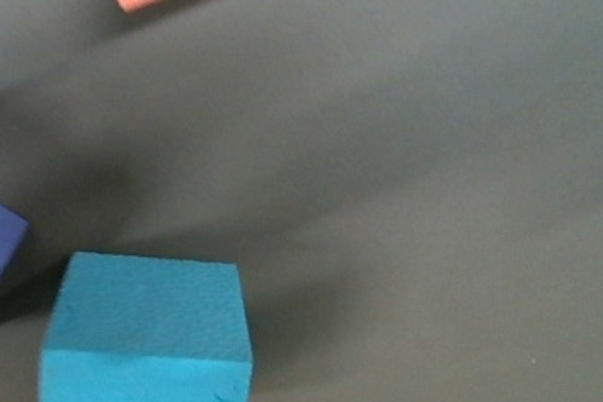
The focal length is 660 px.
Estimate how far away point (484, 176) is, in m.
0.23
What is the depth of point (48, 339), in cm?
18.5
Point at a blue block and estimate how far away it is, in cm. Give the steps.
Position in the image: (147, 348)
Endpoints: (39, 382), (245, 396)
Size in the image = √((245 - 39)² + (396 - 382)²) = 206 px
Actual size ≈ 5.7 cm
Distance = focal length · actual size / size in the image = 660 · 5.7 / 206 = 18.3 cm
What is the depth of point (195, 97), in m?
0.21
